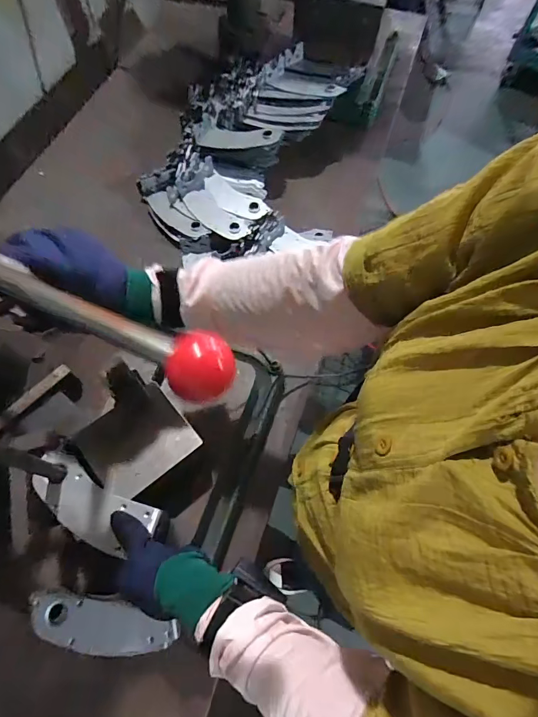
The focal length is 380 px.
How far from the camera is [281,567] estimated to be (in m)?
1.152

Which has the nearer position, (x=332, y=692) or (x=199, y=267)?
(x=332, y=692)

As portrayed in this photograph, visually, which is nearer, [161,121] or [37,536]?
[37,536]

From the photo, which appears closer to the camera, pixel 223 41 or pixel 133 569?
pixel 133 569

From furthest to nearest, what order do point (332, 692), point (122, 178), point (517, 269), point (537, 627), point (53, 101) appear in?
1. point (53, 101)
2. point (122, 178)
3. point (332, 692)
4. point (517, 269)
5. point (537, 627)

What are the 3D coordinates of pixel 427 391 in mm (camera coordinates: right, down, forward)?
(105, 22, 253)

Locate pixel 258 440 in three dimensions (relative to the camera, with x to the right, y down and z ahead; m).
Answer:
(-0.018, 0.139, 0.637)

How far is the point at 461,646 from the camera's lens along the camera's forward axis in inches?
6.97

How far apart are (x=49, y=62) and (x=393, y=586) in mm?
1973

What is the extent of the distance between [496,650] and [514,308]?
0.576ft

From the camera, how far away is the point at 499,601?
0.585ft

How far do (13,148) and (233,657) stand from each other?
4.729 feet

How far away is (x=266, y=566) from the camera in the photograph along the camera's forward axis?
1155mm

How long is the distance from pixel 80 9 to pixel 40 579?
5.959 ft

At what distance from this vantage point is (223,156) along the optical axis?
2.838ft

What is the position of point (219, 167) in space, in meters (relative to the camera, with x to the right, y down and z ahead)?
(-0.111, -0.423, 0.866)

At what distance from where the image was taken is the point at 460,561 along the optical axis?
0.634 feet

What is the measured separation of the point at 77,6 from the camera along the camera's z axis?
4.602 feet

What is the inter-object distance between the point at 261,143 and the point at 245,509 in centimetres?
74.8

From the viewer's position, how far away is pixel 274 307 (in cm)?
39.0

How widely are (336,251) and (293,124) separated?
65.9cm

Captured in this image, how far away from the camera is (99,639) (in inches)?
18.19

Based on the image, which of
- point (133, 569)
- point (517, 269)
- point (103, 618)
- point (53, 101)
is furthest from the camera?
point (53, 101)
